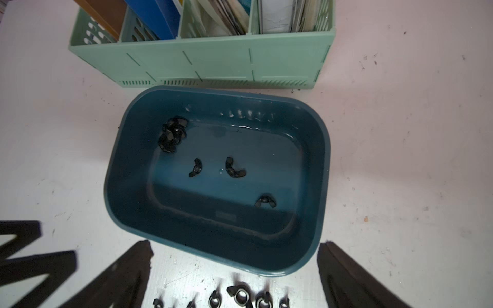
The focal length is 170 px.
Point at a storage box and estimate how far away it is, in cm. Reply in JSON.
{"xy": [326, 170], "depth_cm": 16.4}
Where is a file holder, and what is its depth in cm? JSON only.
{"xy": [214, 64], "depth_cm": 22.7}
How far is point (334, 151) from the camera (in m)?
0.23
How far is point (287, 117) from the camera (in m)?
0.21
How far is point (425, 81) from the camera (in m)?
0.22
